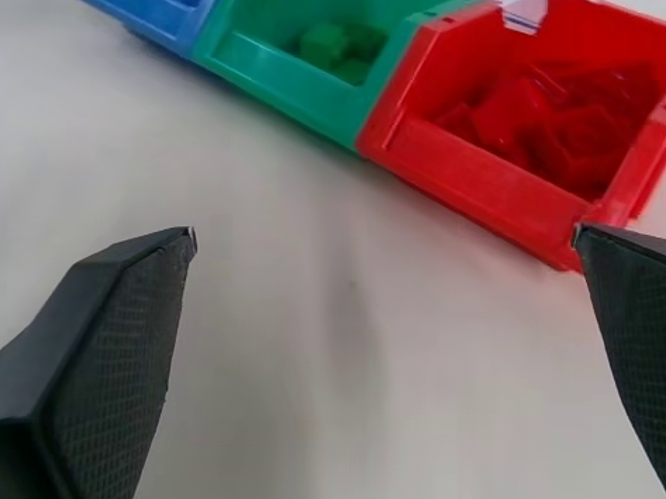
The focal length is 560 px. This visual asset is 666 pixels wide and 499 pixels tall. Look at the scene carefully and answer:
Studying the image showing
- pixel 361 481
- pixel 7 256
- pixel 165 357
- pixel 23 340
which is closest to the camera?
pixel 23 340

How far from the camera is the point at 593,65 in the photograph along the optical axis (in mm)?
320

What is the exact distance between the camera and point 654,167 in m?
0.22

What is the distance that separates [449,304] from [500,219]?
0.04 meters

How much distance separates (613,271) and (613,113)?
0.23 m

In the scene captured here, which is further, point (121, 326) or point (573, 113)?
point (573, 113)

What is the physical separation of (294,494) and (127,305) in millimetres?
110

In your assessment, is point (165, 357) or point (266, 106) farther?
point (266, 106)

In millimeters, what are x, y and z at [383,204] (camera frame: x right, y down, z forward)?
(24, -22, 267)

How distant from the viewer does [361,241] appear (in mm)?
247

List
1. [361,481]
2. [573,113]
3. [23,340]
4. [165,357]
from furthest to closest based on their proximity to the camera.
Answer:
[573,113] → [361,481] → [165,357] → [23,340]

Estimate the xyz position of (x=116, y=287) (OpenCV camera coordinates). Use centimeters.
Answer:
(-2.7, 0.5, 7.1)

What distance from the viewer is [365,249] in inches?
9.58

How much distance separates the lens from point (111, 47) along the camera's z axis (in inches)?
14.61

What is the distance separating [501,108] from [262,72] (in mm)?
127

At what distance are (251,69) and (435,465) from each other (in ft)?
0.72

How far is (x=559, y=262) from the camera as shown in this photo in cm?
22.7

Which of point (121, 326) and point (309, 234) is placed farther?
point (309, 234)

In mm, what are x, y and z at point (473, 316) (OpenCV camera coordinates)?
(55, 26, 219)

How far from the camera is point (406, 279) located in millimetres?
232

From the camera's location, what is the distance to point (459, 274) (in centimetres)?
23.5

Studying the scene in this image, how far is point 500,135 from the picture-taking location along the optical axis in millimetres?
275

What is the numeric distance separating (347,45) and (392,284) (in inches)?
7.29
